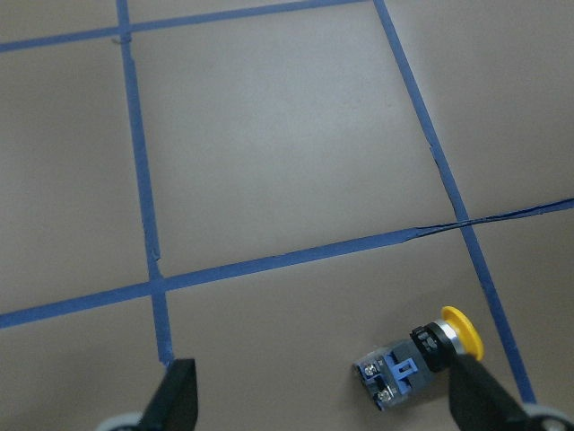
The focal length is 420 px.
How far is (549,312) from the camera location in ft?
1.006

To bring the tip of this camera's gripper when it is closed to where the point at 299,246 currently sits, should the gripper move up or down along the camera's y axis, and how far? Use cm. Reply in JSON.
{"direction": "up", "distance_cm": 3.4}

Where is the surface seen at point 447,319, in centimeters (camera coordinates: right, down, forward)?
(10.6, 6.9, 27.9)

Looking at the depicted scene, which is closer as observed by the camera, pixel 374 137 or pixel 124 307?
pixel 124 307

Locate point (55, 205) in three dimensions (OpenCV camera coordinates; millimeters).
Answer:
(-176, -8, 314)

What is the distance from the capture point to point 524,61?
14.99 inches

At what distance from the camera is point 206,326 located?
0.291m

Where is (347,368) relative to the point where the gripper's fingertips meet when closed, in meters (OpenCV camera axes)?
(0.029, 0.048, 0.127)

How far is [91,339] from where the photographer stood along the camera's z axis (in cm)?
28.4

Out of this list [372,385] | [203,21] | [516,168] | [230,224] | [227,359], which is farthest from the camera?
[203,21]

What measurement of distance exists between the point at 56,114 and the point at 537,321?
15.94 inches

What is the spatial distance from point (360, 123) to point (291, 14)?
0.127m

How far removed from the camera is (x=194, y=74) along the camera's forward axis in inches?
14.09

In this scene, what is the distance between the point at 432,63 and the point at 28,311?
380 millimetres

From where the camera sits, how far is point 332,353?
0.951ft

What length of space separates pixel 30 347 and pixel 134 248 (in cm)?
9.3

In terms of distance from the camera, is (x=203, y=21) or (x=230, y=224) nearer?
(x=230, y=224)

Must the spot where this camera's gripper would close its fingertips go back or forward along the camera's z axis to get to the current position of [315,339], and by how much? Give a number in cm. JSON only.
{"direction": "forward", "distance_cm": 13.2}

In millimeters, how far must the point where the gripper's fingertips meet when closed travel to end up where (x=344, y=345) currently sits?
139

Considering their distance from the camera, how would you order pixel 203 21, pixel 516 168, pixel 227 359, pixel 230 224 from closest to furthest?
pixel 227 359 < pixel 230 224 < pixel 516 168 < pixel 203 21

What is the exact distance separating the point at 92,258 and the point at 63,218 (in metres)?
0.040

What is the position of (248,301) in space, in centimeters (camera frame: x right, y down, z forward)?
(-2.9, 6.1, 29.8)

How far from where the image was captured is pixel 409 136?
0.349m

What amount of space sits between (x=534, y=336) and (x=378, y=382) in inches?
5.10

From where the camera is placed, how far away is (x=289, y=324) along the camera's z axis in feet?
0.965

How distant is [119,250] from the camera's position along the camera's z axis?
0.305 m

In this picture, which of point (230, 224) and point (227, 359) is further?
point (230, 224)
